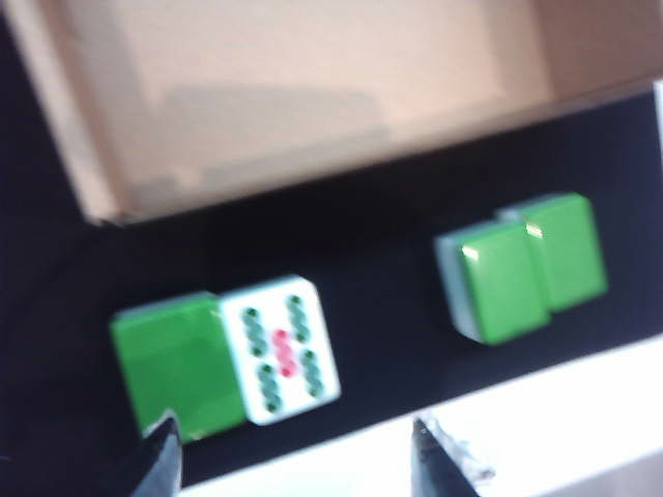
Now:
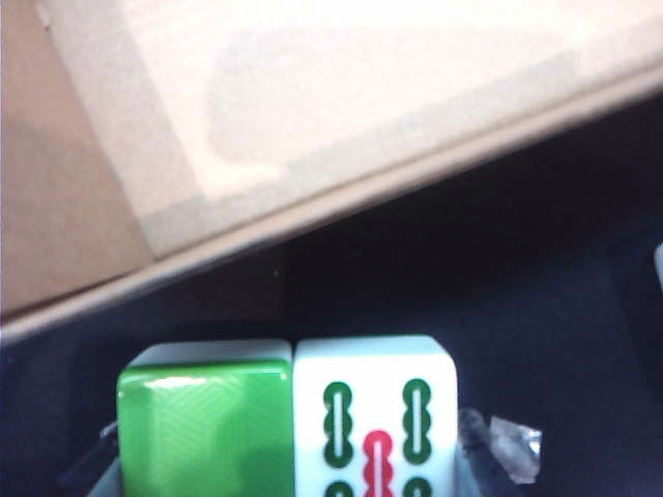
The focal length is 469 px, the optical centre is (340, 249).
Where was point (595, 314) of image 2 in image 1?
[398, 270]
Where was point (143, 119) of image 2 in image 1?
[137, 122]
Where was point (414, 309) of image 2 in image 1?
[298, 259]
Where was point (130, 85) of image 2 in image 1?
[130, 99]
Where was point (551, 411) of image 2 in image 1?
[371, 325]
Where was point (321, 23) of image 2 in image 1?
[256, 82]
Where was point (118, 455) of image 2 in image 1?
on the gripper
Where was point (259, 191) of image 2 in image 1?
[208, 176]
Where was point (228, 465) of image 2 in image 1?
[187, 330]
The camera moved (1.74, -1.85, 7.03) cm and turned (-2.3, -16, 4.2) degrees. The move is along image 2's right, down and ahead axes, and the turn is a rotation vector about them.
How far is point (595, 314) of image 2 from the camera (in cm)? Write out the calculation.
Match in image 1: (398, 270)
Lens distortion: small
With the camera's turn undone = (398, 270) rotated by (2.3, 16, -4.2) degrees = (540, 242)
Parallax in y = 242 - 314 = -72 px
Pixels from centre = 242 - 249 = -7 px
Depth = (focal length · move down - pixels from centre · move ahead) / parallax = (469 · (-1.85) - (-7) · 7.03) / (-72) = (-867.65 - (-49.21)) / (-72) = -818.44 / (-72) = 11.4 cm
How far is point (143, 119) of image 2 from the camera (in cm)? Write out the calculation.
Match in image 1: (137, 122)
Lens distortion: small
With the camera's turn undone = (137, 122) rotated by (2.3, 16, -4.2) degrees = (269, 122)
Parallax in x = 269 - 143 = 126 px
Pixels from centre = 269 - 340 = -71 px
Depth = (focal length · move right - pixels from centre · move ahead) / parallax = (469 · 1.74 - (-71) · 7.03) / 126 = (816.06 - (-499.13)) / 126 = 1315.19 / 126 = 10.4 cm
